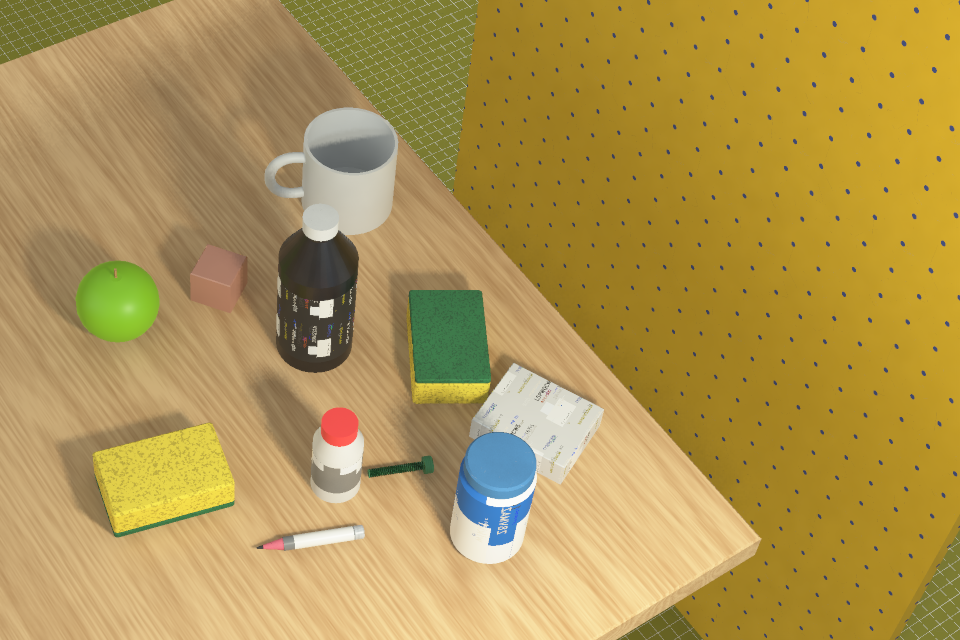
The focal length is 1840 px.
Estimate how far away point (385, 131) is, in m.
1.72
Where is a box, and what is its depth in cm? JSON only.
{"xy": [540, 419], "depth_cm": 158.6}
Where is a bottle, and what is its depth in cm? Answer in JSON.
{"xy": [316, 293], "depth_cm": 154.0}
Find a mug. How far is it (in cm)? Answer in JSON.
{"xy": [346, 152], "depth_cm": 176.3}
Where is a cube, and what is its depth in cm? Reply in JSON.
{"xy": [218, 278], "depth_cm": 163.2}
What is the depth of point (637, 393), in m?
2.32
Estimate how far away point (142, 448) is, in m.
1.52
